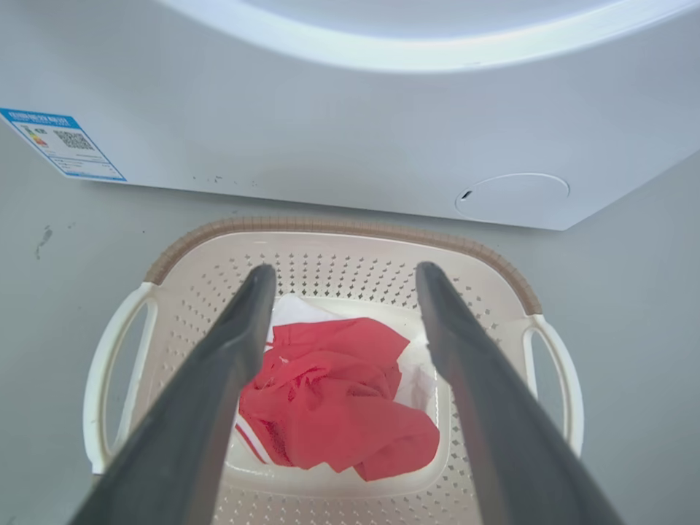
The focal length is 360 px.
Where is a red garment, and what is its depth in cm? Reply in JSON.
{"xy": [322, 414], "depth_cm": 26.4}
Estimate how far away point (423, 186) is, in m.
0.373
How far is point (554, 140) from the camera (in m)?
0.293
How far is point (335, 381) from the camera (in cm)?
28.1
